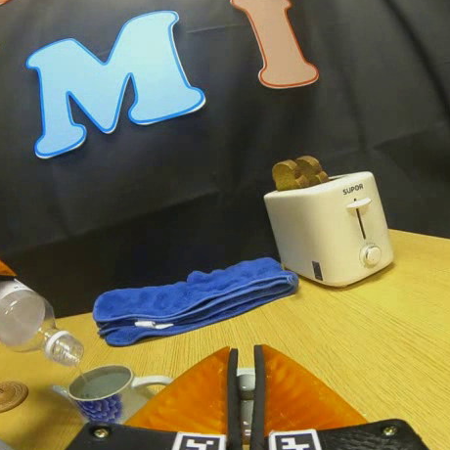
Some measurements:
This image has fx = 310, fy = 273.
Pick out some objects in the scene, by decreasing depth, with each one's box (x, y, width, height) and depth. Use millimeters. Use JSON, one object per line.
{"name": "blue letter M", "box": [26, 11, 179, 147], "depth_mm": 589}
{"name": "blue towel", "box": [93, 257, 204, 89], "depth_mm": 430}
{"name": "white toaster", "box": [264, 171, 130, 116], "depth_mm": 407}
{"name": "blue and white cup", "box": [53, 365, 119, 59], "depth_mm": 182}

